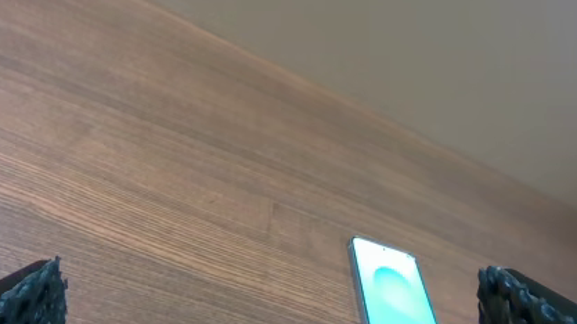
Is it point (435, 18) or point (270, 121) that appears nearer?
point (270, 121)

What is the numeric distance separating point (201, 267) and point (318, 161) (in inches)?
8.23

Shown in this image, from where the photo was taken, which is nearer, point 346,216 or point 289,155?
point 346,216

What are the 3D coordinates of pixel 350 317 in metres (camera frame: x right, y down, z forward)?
(0.046, 0.115, 0.341)

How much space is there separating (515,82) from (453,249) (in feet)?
0.963

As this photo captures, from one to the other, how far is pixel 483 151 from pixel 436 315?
0.387 meters

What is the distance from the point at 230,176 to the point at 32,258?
0.173m

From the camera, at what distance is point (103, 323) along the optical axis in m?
0.249

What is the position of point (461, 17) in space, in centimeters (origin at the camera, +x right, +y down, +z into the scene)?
(22.8, -19.0, 57.9)

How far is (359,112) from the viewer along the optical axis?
628 millimetres

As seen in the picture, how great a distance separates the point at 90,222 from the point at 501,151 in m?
0.621

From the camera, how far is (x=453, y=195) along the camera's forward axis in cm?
58.1

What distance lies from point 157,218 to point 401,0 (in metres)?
0.423

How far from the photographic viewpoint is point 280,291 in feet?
1.073

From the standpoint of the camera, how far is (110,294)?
263mm

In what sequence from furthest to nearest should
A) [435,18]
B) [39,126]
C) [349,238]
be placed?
[435,18]
[349,238]
[39,126]

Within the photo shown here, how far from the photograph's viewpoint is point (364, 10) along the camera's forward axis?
57.4 cm

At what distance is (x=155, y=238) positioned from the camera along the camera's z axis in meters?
0.307

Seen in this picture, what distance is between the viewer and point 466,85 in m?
0.636

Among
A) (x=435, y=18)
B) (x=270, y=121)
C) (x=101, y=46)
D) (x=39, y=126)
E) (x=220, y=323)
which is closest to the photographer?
(x=220, y=323)

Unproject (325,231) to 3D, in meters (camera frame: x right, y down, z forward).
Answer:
(0.033, 0.061, 0.402)

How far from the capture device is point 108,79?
1.340 feet
